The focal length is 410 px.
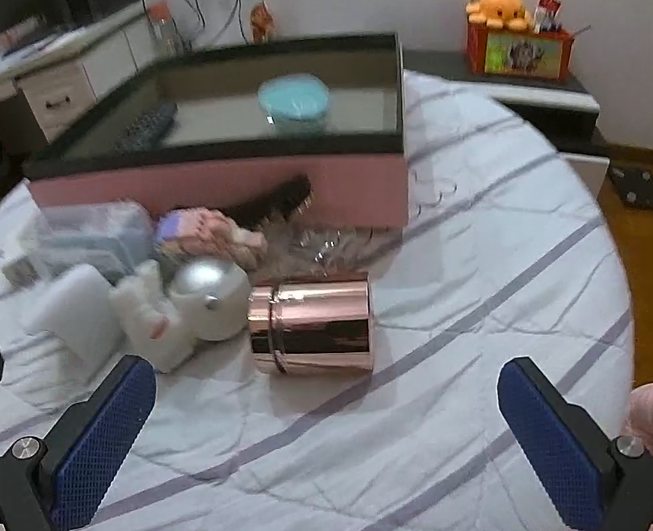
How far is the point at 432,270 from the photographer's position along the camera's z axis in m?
0.23

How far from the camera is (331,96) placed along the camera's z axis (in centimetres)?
38.1

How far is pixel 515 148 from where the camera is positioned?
298mm

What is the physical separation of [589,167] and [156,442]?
4.294 ft

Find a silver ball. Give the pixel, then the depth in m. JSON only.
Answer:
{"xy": [208, 289], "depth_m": 0.190}

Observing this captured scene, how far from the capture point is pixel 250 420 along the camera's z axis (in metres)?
0.18

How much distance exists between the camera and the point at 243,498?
0.498 ft

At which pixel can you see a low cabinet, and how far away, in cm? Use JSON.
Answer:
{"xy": [538, 97], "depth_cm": 100.0}

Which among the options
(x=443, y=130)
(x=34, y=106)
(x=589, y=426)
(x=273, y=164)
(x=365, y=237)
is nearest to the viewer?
(x=589, y=426)

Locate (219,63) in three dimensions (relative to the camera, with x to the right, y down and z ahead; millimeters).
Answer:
(-119, -222, 404)

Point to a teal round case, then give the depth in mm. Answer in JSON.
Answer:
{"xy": [293, 102], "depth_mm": 296}

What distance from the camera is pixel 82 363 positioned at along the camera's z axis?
0.20m

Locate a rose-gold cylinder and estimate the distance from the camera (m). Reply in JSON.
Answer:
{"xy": [309, 326], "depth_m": 0.168}

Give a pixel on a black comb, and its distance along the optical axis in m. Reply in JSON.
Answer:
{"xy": [275, 196], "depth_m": 0.225}

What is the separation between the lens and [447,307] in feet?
0.68

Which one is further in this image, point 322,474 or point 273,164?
point 273,164

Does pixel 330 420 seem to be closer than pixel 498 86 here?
Yes

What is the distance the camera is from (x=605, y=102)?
126.2cm

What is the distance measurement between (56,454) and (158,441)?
4.74 inches

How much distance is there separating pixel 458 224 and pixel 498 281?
0.05 metres

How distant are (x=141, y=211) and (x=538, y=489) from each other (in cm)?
24.1

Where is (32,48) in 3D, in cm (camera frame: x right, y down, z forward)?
(-104.2, -74.9, 102.3)
